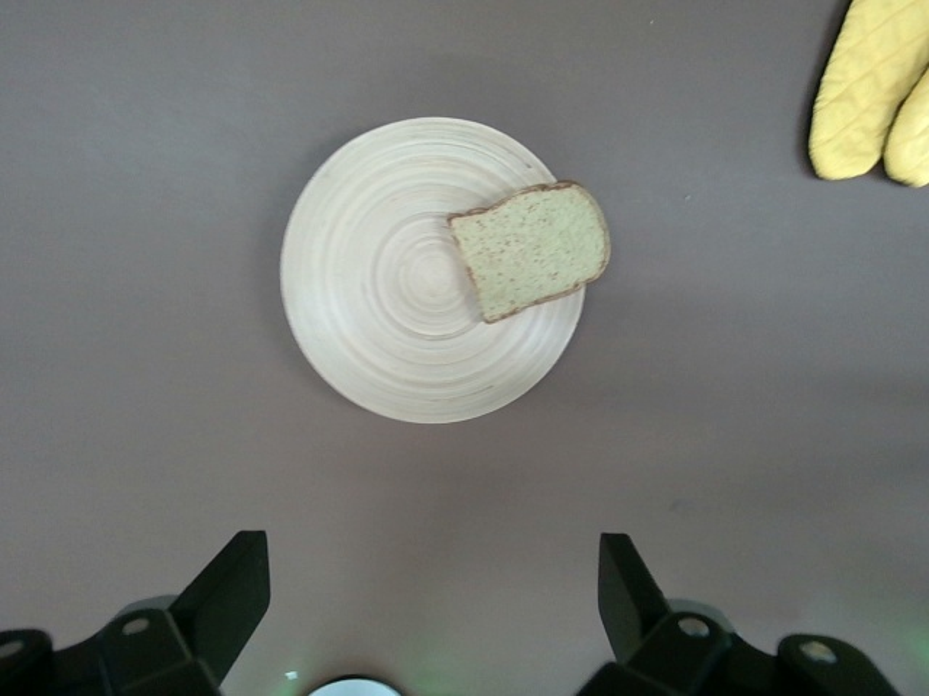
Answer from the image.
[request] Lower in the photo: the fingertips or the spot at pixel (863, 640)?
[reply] the spot at pixel (863, 640)
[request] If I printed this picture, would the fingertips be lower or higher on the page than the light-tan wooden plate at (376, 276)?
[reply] lower
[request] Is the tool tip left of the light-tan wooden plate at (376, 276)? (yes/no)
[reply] no
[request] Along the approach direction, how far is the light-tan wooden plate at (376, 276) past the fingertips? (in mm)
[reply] 424mm
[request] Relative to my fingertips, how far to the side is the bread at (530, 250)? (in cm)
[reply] right by 7.1cm
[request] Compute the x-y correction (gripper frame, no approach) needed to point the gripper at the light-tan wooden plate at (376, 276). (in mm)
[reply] left by 85mm; up by 106mm
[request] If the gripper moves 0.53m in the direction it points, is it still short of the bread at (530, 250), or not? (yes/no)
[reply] no
